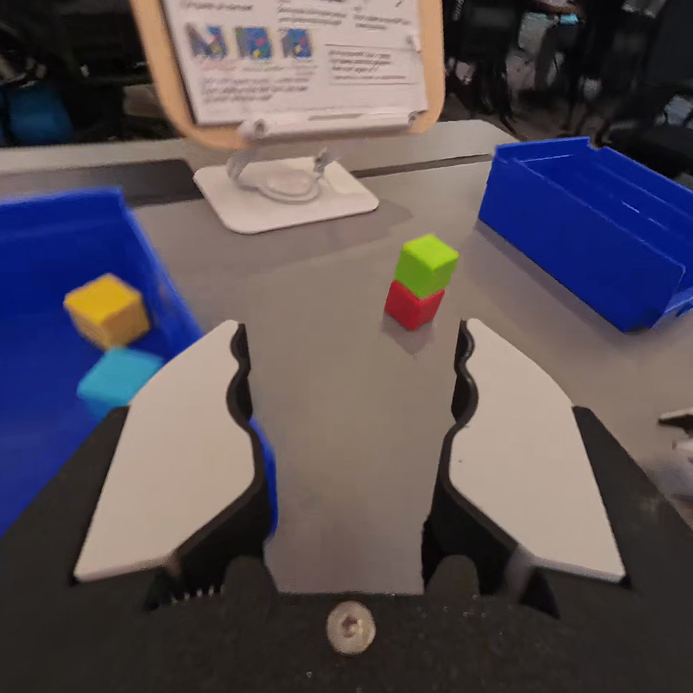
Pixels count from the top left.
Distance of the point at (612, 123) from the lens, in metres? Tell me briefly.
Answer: 1.97 meters, roughly.
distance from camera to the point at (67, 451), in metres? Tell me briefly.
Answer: 0.28 meters or so.
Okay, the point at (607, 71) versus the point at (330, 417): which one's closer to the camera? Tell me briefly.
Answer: Looks like the point at (330, 417).
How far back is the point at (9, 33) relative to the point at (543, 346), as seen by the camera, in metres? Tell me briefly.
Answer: Approximately 1.21 meters.
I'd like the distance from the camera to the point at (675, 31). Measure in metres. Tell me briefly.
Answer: Depth: 1.74 meters.
